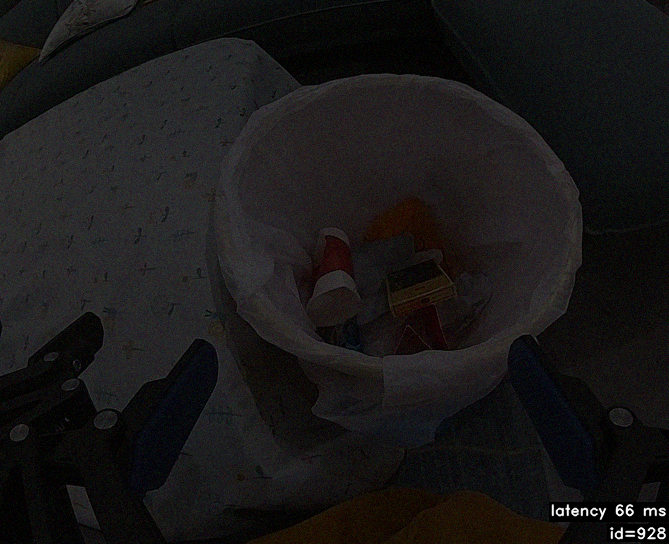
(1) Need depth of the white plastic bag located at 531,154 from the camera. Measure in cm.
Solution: 23.4
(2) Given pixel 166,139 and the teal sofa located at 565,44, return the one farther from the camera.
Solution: teal sofa located at 565,44
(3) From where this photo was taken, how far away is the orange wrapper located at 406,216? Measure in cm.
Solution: 39.0
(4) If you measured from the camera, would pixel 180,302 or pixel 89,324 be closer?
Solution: pixel 89,324
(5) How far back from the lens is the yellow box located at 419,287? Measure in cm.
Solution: 30.4
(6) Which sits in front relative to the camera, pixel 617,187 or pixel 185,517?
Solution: pixel 185,517
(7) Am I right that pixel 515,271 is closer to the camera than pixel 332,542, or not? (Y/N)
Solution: N
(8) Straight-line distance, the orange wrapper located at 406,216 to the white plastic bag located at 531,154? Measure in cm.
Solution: 17.2
